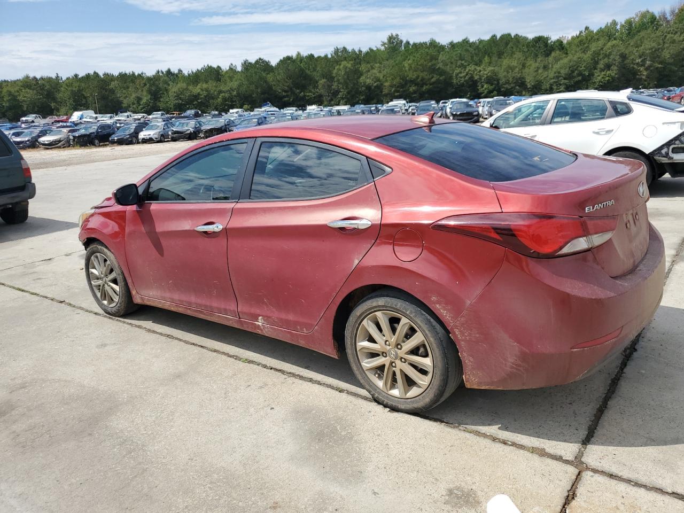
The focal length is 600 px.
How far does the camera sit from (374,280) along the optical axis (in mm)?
3115

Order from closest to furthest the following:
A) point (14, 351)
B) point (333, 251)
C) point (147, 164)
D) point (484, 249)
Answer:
point (484, 249) < point (333, 251) < point (14, 351) < point (147, 164)

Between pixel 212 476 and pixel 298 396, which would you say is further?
pixel 298 396

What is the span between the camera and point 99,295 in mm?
5250

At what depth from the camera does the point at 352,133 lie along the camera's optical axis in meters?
3.46

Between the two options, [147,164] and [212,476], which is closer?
[212,476]

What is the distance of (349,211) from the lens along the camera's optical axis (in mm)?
3230

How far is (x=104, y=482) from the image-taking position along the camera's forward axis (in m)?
2.88

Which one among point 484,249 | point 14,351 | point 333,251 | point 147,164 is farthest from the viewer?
point 147,164

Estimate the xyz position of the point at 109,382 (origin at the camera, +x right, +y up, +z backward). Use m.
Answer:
(-1.52, -0.83, -3.92)

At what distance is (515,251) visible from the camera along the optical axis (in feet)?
8.88

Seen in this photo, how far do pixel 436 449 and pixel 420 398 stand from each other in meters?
0.30

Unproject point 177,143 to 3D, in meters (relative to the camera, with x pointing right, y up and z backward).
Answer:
(-9.94, 6.82, -36.16)

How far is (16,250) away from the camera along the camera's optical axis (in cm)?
814

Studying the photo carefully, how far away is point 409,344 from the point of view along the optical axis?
3.10 metres

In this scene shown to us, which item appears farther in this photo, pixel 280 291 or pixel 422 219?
pixel 280 291

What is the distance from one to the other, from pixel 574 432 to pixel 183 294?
2712mm

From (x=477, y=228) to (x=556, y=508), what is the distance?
1229mm

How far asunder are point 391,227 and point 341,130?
826 millimetres

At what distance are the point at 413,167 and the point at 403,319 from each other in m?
0.79

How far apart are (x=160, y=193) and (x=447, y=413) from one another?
2.61m

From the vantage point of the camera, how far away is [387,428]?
3164 mm

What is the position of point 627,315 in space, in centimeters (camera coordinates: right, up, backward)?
(138, -28, -289)
